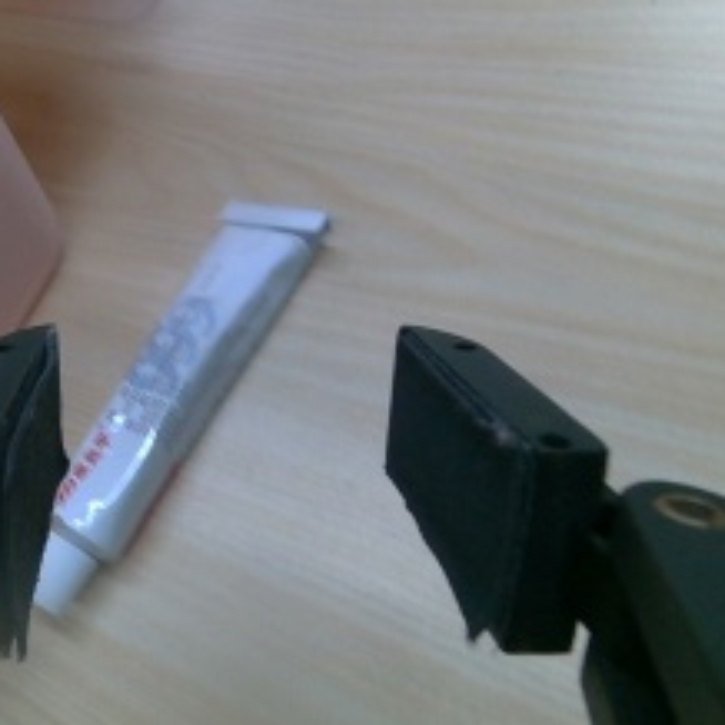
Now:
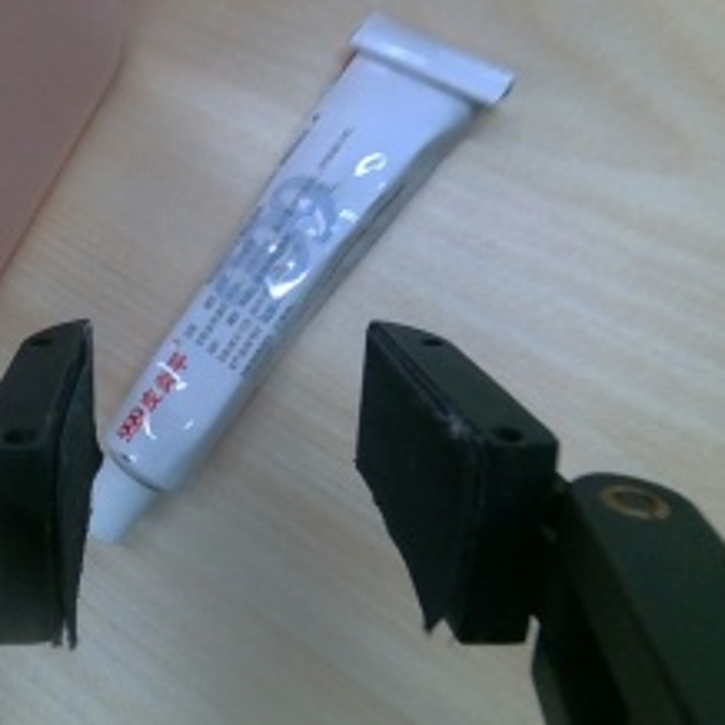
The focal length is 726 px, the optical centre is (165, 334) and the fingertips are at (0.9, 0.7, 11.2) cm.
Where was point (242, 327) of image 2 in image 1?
[152, 405]
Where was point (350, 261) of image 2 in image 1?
[239, 357]
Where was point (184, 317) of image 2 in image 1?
[106, 407]
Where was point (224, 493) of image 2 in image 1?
[153, 569]
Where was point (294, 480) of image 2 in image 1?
[221, 550]
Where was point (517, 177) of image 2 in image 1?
[356, 288]
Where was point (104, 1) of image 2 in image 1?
[41, 209]
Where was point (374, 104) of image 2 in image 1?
[235, 247]
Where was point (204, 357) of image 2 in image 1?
[123, 433]
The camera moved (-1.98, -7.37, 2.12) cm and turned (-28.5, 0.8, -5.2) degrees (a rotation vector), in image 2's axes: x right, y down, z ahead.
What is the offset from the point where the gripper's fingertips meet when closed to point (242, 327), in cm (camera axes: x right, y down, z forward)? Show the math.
In image 1: (152, 405)
Lens distortion: small
Corrected for the turn = (152, 405) rotated by (28.5, -0.8, 5.2) degrees = (151, 25)
Disparity in y = 25 - 327 = -302 px
Pixels from centre = 25 - 334 = -309 px
Depth = (focal length * move down - pixels from centre * move ahead) / disparity = (726 * (-7.37) - (-309) * 2.12) / (-302) = (-5350.62 - (-655.08)) / (-302) = -4695.54 / (-302) = 15.5 cm
Right of the camera = (x - centre x) * depth / focal length = (242 - 165) * 15.5 / 726 = 1.6 cm
Down from the camera = (y - centre y) * depth / focal length = (327 - 334) * 15.5 / 726 = -0.1 cm
Offset = (right, down, depth) - fingertips = (1.6, -0.1, 15.5) - (0.9, 0.7, 11.2) = (0.7, -0.8, 4.3) cm
Is that point where the fingertips would close? no
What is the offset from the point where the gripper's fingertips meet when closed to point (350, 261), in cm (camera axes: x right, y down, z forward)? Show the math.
In image 1: (239, 357)
Lens distortion: small
Corrected for the turn = (239, 357) rotated by (28.5, -0.8, 5.2) degrees = (252, -23)
Disparity in y = -23 - 261 = -284 px
Pixels from centre = -23 - 334 = -357 px
Depth = (focal length * move down - pixels from centre * move ahead) / disparity = (726 * (-7.37) - (-357) * 2.12) / (-284) = (-5350.62 - (-756.84)) / (-284) = -4593.78 / (-284) = 16.2 cm
Right of the camera = (x - centre x) * depth / focal length = (350 - 165) * 16.2 / 726 = 4.1 cm
Down from the camera = (y - centre y) * depth / focal length = (261 - 334) * 16.2 / 726 = -1.6 cm
Offset = (right, down, depth) - fingertips = (4.1, -1.6, 16.2) - (0.9, 0.7, 11.2) = (3.2, -2.3, 5.0) cm
Is that point where the fingertips would close? no
